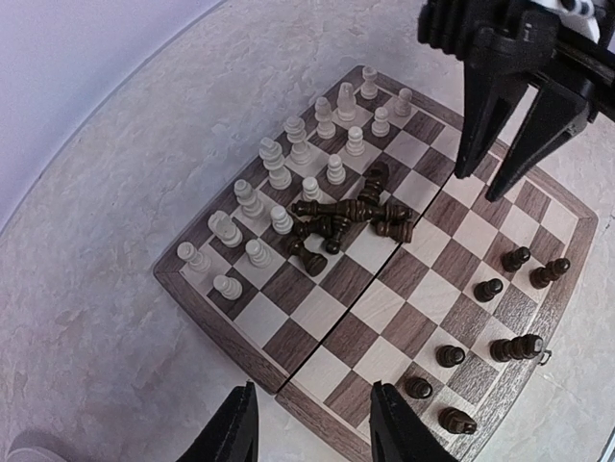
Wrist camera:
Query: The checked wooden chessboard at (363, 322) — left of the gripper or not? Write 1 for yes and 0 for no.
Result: 0
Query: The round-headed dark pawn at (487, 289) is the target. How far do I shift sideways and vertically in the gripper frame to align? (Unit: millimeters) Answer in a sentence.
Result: The sideways and vertical offset from the gripper's axis to the round-headed dark pawn at (487, 289) is 121 millimeters to the right and 40 millimeters down.
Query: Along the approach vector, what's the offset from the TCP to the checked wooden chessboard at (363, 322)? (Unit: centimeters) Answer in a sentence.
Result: Along where the gripper points, the separation between its tips and the checked wooden chessboard at (363, 322) is 11.6 centimeters.
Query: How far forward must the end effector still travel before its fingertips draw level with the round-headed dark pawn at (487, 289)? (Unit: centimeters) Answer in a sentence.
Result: The gripper's remaining advance to be level with the round-headed dark pawn at (487, 289) is 10.7 centimeters.
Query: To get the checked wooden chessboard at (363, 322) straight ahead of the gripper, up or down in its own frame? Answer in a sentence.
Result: For pointing at the checked wooden chessboard at (363, 322), the required vertical shift in the gripper's own frame is down.
